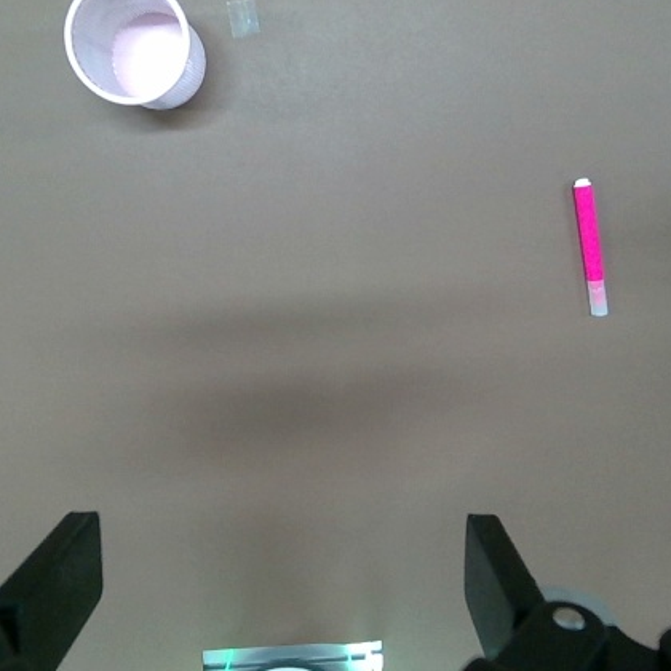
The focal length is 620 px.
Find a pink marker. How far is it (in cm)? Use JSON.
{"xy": [583, 190], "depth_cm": 56.4}
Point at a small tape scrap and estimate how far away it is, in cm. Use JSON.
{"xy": [243, 15], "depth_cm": 53.1}
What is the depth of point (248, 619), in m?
0.66
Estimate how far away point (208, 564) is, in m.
0.65
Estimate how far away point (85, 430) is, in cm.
60.8
